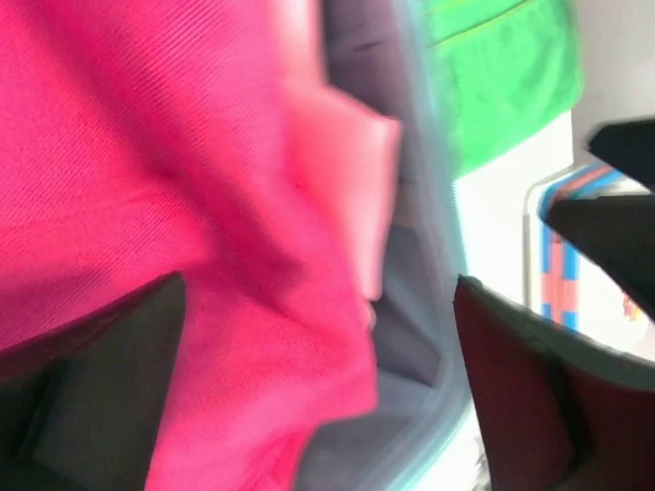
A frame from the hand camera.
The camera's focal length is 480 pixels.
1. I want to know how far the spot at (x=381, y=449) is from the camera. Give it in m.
Approximately 0.250 metres.
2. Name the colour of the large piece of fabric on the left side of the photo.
The large piece of fabric is bright pinkish red.
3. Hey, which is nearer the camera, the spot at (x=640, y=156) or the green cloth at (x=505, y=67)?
The spot at (x=640, y=156).
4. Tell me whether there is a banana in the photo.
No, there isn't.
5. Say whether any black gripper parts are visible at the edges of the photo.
Yes, they are.
